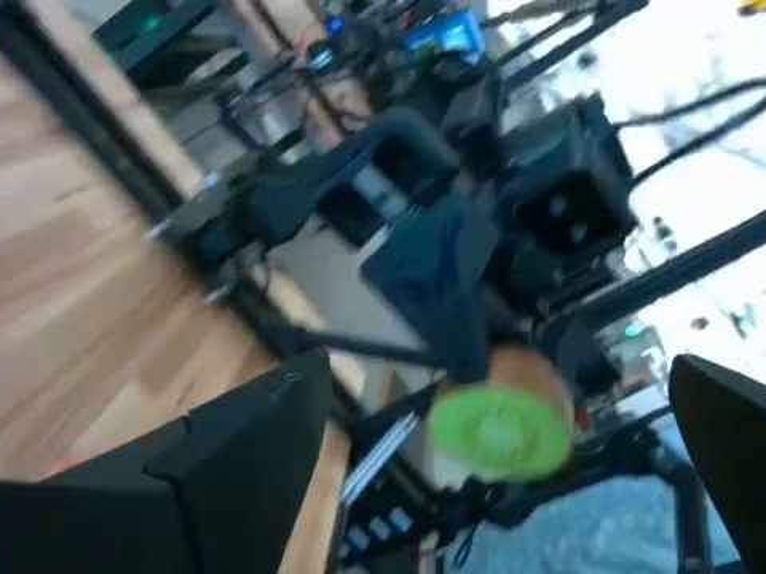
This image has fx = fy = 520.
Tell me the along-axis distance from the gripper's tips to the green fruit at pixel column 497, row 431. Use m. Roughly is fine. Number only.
0.05

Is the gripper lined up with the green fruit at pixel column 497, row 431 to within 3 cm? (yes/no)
no

